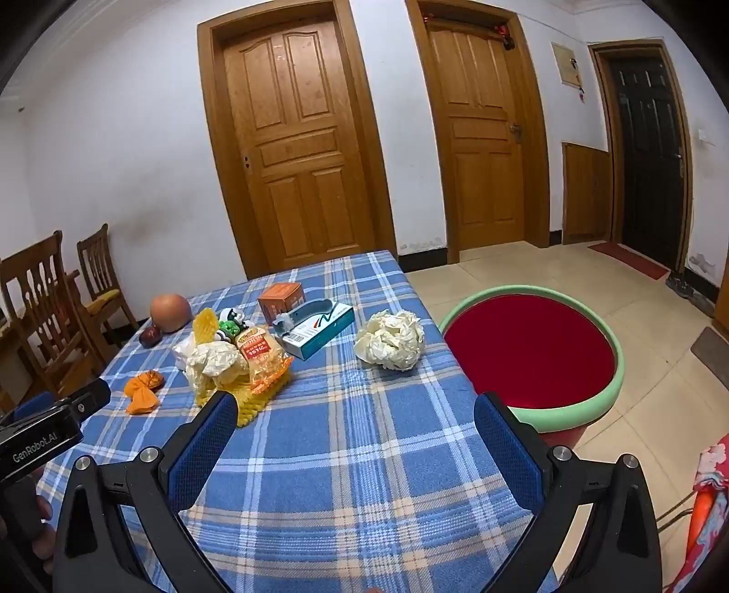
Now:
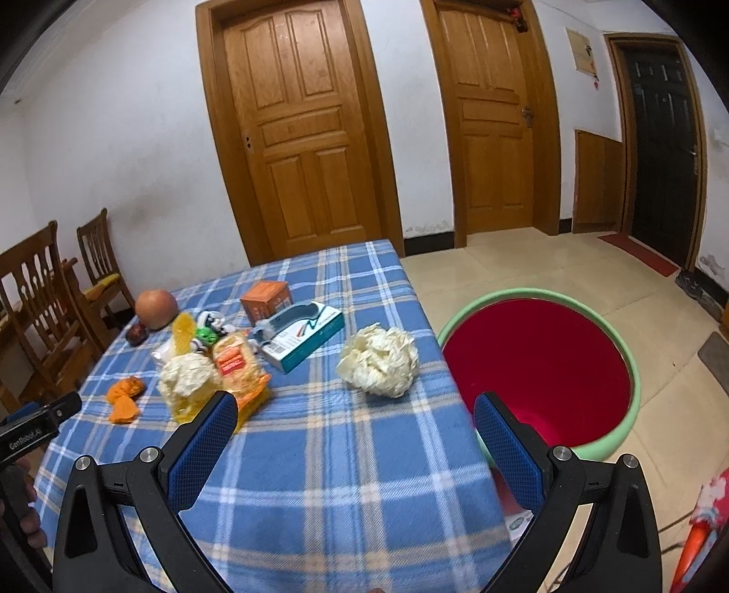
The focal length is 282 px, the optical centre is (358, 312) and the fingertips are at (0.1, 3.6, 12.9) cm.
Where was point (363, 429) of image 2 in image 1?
[380, 398]
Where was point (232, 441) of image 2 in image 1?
[256, 419]
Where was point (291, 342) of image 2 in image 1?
[309, 332]
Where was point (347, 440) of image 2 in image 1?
[366, 408]
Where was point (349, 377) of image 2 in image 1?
[364, 356]
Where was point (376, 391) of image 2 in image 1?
[390, 363]
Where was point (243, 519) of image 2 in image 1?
[272, 484]
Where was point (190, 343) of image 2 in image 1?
[214, 335]
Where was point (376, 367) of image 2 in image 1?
[389, 343]
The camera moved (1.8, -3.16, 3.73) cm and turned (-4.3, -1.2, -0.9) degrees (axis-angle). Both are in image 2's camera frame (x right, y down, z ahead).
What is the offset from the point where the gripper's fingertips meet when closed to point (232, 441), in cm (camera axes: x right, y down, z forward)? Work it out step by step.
In image 1: (256, 419)
Lens distortion: too large to triangulate
Depth ≈ 20.2 cm
Right of the camera ≈ -10.7 cm
Down from the camera ≈ 10.8 cm
From the fingertips = (right, down, depth) - fingertips = (-10.7, 10.8, 20.2) - (0.1, 3.6, 12.9) = (-10.8, 7.2, 7.3) cm
Is that point where the fingertips would close? no
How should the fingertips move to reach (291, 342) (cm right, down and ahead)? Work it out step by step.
In image 1: (309, 332)
Lens distortion: small
With the camera's turn undone = (309, 332) rotated by (4.3, 1.2, 0.9) degrees = (315, 310)
Shift in y = 310 - 342 = -32 px
Pixels from centre = 310 - 312 = -2 px
Depth = (focal length × move down - pixels from centre × move ahead) / shift = (282 × (-3.16) - (-2) × 3.73) / (-32) = (-891.12 - (-7.46)) / (-32) = -883.66 / (-32) = 27.6 cm
Right of the camera ≈ -6.8 cm
Down from the camera ≈ 3.1 cm
From the fingertips = (right, down, depth) - fingertips = (-6.8, 3.1, 27.6) - (0.1, 3.6, 12.9) = (-6.9, -0.5, 14.7) cm
Is that point where the fingertips would close? no
